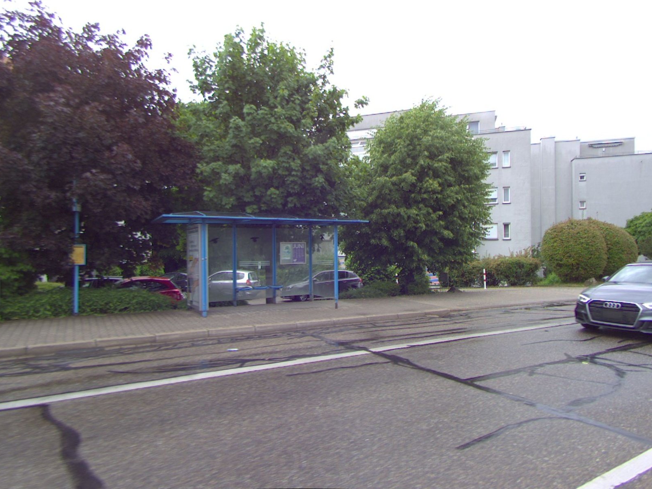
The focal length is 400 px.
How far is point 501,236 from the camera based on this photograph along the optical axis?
32.4m

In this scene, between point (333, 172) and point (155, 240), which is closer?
point (333, 172)

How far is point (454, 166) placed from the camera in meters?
15.2

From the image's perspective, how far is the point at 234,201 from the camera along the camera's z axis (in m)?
10.7

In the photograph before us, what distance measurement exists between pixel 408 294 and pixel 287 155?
6644 millimetres

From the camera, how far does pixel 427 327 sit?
27.7 feet

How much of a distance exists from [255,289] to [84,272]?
15.2ft

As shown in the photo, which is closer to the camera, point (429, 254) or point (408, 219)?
point (408, 219)

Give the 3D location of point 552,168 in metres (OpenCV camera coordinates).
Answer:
(24.04, -7.76, 44.06)

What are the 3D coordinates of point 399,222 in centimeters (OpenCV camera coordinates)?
(269, -77, 1484)

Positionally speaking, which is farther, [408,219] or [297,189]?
[408,219]

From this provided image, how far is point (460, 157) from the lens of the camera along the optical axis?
50.2ft

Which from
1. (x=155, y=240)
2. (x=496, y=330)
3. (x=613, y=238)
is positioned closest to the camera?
(x=496, y=330)

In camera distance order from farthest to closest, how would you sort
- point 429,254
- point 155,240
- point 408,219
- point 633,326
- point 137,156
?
point 429,254, point 408,219, point 155,240, point 137,156, point 633,326

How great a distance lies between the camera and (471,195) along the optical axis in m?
15.5

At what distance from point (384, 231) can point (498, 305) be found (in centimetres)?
475

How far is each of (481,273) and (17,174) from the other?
66.8 feet

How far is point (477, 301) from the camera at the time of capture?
42.7 feet

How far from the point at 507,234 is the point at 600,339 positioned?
26955 mm

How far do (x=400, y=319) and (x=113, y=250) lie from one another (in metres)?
7.53

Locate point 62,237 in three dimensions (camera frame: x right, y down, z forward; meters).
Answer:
(-6.06, -0.15, 8.93)

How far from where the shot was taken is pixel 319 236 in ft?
40.9

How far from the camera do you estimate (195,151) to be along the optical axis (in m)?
11.3
